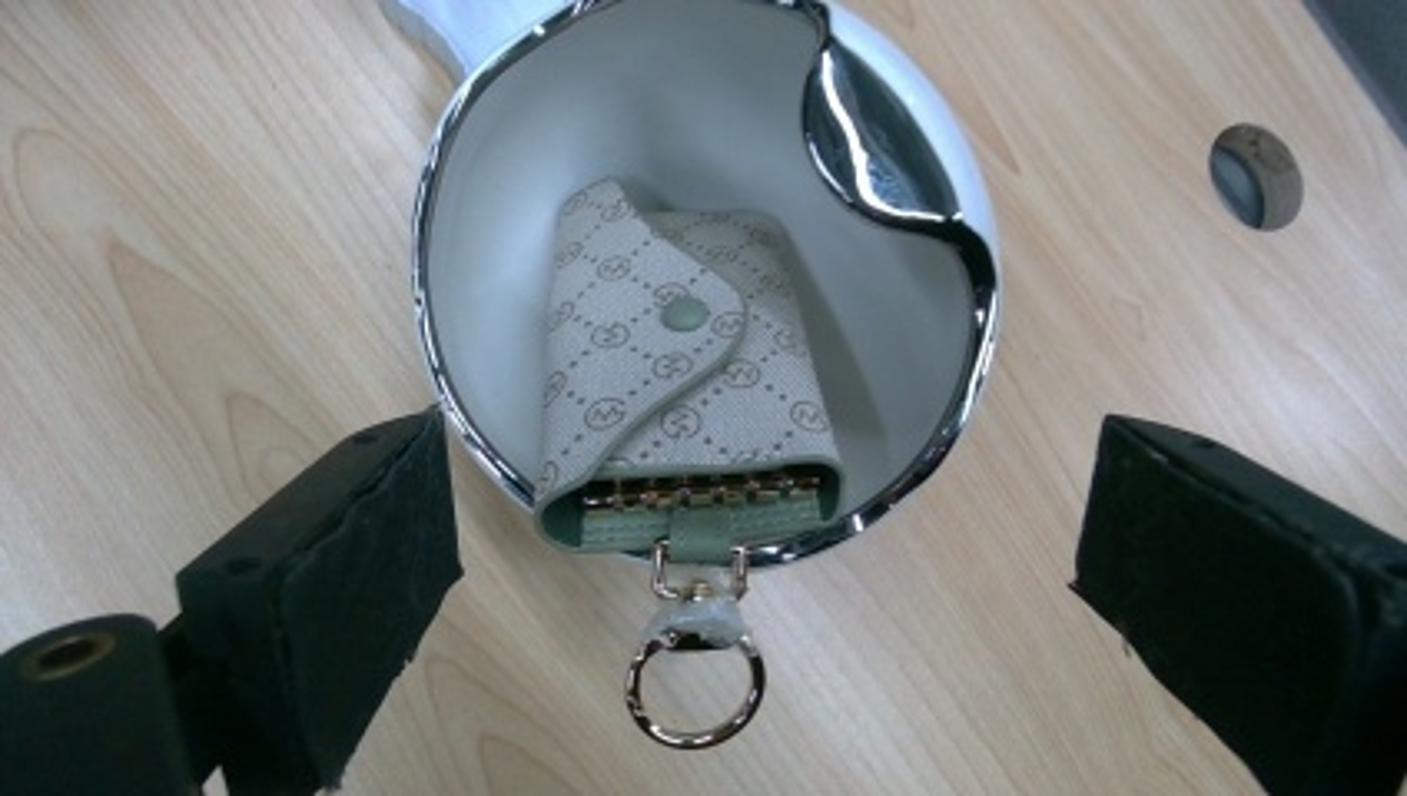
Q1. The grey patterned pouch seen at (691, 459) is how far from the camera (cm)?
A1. approx. 14.2 centimeters

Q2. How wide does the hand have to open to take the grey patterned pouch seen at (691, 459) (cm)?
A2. approx. 5.9 centimeters

